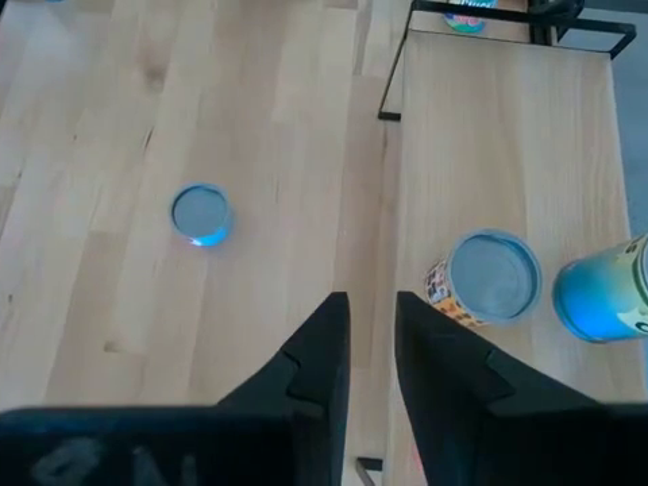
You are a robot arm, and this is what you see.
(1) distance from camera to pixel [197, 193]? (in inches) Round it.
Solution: 19 inches
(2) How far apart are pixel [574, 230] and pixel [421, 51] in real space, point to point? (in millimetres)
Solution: 210 millimetres
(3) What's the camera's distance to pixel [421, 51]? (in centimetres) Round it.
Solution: 40 centimetres
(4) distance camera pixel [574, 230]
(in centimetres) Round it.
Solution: 36 centimetres
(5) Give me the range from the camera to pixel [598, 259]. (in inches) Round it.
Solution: 12 inches
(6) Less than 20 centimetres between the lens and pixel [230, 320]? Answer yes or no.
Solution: no
